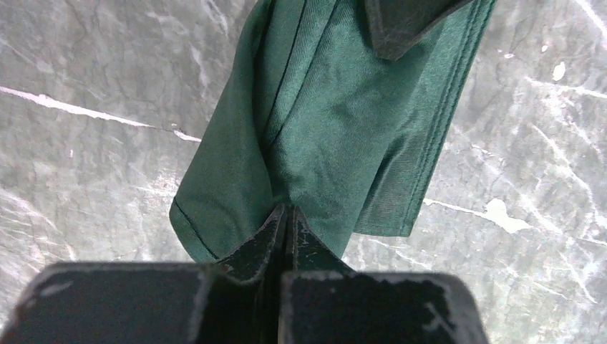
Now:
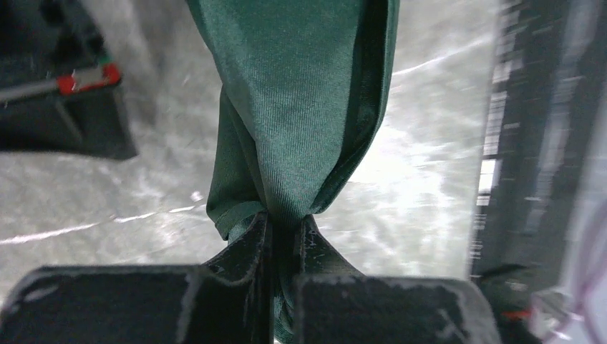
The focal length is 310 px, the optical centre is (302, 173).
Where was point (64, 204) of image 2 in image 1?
[123, 80]
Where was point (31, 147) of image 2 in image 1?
moved
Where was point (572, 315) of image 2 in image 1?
out of view
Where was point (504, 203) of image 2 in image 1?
out of view
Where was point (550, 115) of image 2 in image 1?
out of view
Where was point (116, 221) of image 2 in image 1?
[174, 133]
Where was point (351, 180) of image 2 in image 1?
[490, 220]
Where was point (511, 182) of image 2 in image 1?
out of view
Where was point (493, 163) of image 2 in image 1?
out of view
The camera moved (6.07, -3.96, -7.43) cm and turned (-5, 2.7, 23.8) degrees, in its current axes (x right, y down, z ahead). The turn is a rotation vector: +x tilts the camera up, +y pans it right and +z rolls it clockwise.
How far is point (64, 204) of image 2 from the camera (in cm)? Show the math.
In image 1: (123, 80)
Lens distortion: small
Corrected for the turn = (123, 80) rotated by (5, -2.7, -23.8) degrees = (70, 136)
Parallax in y = 136 - 204 = -68 px
Pixels from centre = 136 - 173 = -37 px
Depth = (focal length * move down - pixels from centre * move ahead) / parallax = (310 * (-3.96) - (-37) * (-7.43)) / (-68) = (-1227.6 - 274.91) / (-68) = -1502.51 / (-68) = 22.1 cm
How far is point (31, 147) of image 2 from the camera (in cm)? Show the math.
In image 1: it moved, so can't triangulate
Estimated depth ≈ 14.1 cm
